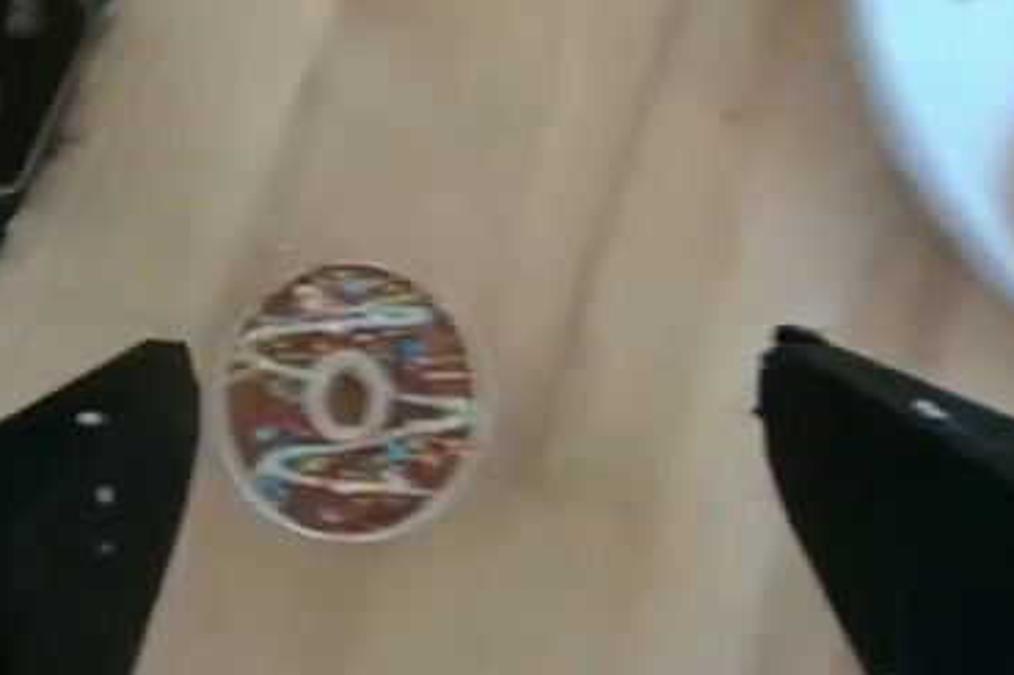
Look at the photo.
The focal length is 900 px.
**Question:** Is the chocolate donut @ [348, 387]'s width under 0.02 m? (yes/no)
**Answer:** no

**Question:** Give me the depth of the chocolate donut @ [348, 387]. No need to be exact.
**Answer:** 16 cm, roughly.

